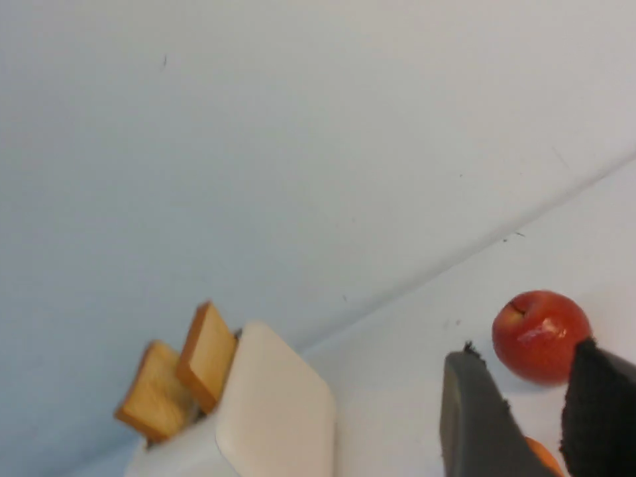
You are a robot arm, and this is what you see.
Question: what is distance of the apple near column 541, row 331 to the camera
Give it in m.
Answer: It's about 0.486 meters away.

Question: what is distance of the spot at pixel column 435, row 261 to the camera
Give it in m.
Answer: It's about 0.765 meters away.

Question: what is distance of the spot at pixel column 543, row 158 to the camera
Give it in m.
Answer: It's about 0.700 meters away.

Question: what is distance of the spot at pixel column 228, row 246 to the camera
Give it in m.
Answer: It's about 0.764 meters away.

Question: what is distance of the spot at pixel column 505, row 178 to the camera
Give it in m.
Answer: It's about 0.713 meters away.

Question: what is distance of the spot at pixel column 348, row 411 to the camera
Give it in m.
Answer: It's about 0.682 meters away.

